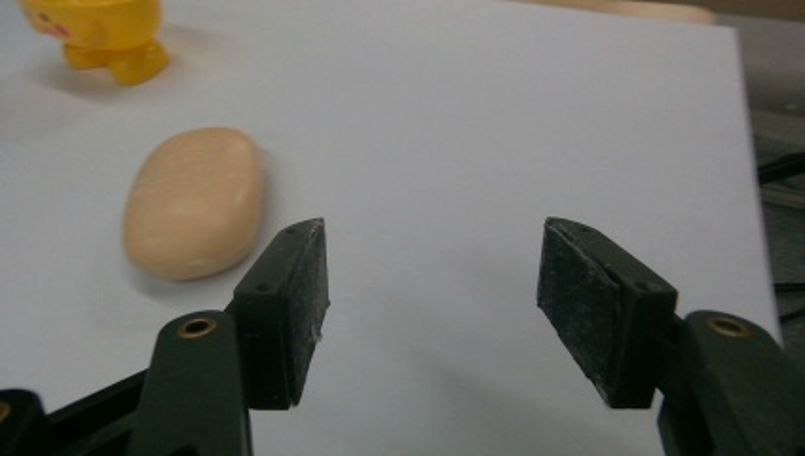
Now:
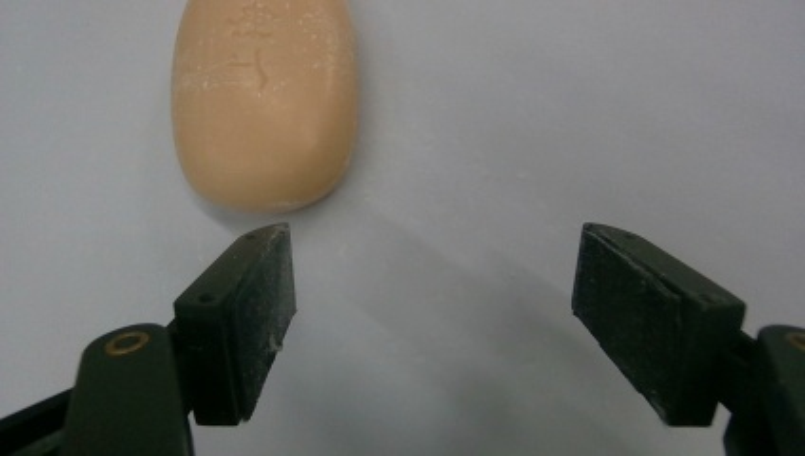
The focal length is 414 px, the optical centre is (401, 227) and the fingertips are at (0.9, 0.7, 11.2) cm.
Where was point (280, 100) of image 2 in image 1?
[203, 195]
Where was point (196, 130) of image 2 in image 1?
[139, 218]
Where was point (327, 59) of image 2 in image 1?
[240, 172]
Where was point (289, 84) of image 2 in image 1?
[210, 186]
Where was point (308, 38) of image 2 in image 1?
[227, 162]
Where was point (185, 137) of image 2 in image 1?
[130, 225]
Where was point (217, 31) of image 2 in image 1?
[166, 163]
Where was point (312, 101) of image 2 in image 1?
[226, 195]
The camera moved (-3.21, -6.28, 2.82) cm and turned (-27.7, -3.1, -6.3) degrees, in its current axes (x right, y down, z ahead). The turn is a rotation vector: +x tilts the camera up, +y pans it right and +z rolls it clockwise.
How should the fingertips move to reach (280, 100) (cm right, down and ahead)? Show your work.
Same point in image 1: (203, 195)
Lens distortion: small
With the camera's turn undone = (203, 195) rotated by (27.7, 3.1, 6.3) degrees = (214, -55)
Shift in y = -55 - 100 = -155 px
Pixels from centre = -55 - 227 = -282 px
Depth = (focal length · move down - pixels from centre · move ahead) / shift = (414 · (-6.28) - (-282) · 2.82) / (-155) = (-2599.92 - (-795.24)) / (-155) = -1804.68 / (-155) = 11.6 cm
Right of the camera = (x - centre x) · depth / focal length = (280 - 401) · 11.6 / 414 = -3.4 cm
Down from the camera = (y - centre y) · depth / focal length = (100 - 227) · 11.6 / 414 = -3.6 cm
From the fingertips = (right, down, depth) - fingertips = (-3.4, -3.6, 11.6) - (0.9, 0.7, 11.2) = (-4.3, -4.3, 0.4) cm
Would the fingertips close on that exact spot? no
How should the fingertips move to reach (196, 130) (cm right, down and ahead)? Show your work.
Same point in image 1: (139, 218)
Lens distortion: small
With the camera's turn undone = (139, 218) rotated by (27.7, 3.1, 6.3) degrees = (146, -31)
Shift in y = -31 - 130 = -161 px
Pixels from centre = -31 - 227 = -258 px
Depth = (focal length · move down - pixels from centre · move ahead) / shift = (414 · (-6.28) - (-258) · 2.82) / (-161) = (-2599.92 - (-727.56)) / (-161) = -1872.36 / (-161) = 11.6 cm
Right of the camera = (x - centre x) · depth / focal length = (196 - 401) · 11.6 / 414 = -5.7 cm
Down from the camera = (y - centre y) · depth / focal length = (130 - 227) · 11.6 / 414 = -2.7 cm
From the fingertips = (right, down, depth) - fingertips = (-5.7, -2.7, 11.6) - (0.9, 0.7, 11.2) = (-6.6, -3.4, 0.4) cm
Would the fingertips close on that exact spot? no
